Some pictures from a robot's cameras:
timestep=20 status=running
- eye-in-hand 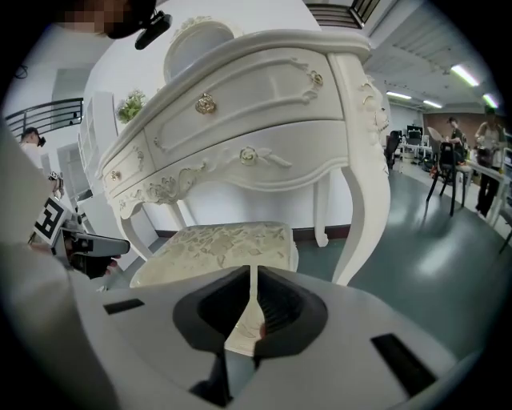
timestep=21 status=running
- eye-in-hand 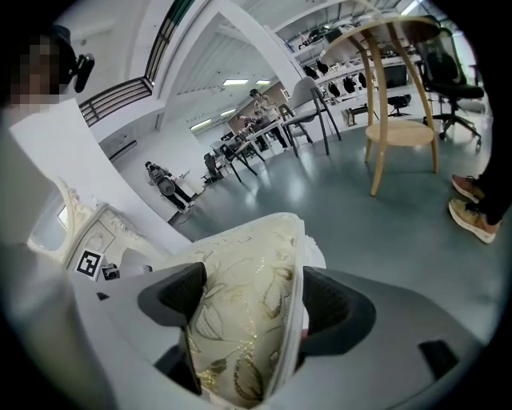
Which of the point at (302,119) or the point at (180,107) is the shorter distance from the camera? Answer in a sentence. I'd say the point at (302,119).
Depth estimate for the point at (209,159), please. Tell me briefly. Looks like 3383 mm.
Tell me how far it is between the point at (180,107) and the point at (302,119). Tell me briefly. Estimated: 3642 mm.
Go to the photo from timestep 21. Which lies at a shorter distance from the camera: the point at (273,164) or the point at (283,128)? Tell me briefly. Should be the point at (273,164).
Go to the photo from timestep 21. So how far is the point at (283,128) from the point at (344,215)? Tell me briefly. Approximately 2075 mm.
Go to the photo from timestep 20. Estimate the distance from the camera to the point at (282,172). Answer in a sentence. The depth is 163 mm.
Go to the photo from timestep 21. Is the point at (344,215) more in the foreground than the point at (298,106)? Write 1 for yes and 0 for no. 1
